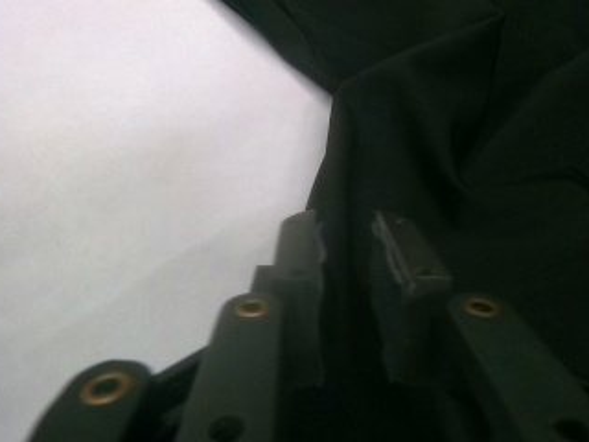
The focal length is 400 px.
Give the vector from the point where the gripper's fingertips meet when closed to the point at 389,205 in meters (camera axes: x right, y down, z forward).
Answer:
(0.020, -0.013, 0.024)

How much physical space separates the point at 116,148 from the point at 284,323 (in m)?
0.112

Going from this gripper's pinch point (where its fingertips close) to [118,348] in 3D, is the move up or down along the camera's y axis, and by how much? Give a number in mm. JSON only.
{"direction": "down", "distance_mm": 29}

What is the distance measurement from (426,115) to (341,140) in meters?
0.041

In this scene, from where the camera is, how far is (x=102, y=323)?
4.66 inches

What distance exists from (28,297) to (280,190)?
0.285 ft

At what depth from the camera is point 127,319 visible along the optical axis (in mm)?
120

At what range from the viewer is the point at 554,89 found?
0.183m

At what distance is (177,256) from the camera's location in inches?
5.19

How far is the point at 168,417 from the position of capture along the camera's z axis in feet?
0.204

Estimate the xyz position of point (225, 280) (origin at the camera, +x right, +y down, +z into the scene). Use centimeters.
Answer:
(-2.2, 1.9, 13.0)

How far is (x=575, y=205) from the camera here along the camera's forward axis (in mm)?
158

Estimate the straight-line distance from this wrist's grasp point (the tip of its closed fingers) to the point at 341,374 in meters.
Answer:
0.034

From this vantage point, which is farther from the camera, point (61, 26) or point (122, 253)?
point (61, 26)

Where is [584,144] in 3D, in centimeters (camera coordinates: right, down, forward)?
(12.8, -3.4, 17.2)

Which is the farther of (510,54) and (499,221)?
(510,54)

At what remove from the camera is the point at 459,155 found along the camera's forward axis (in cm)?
16.3

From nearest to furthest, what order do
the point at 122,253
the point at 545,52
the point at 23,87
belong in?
the point at 122,253 → the point at 23,87 → the point at 545,52

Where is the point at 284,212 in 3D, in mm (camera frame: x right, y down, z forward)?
(-4, -3, 145)

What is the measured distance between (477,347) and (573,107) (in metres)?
0.173

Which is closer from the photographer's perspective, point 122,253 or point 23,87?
point 122,253

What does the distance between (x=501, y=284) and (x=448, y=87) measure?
9.1 centimetres

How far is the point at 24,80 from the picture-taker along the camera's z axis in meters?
0.163

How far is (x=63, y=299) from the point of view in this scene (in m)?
0.121

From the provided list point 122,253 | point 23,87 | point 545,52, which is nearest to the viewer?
point 122,253

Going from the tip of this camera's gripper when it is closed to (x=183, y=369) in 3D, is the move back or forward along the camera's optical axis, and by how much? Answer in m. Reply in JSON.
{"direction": "back", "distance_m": 0.046}

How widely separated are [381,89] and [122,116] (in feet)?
0.347
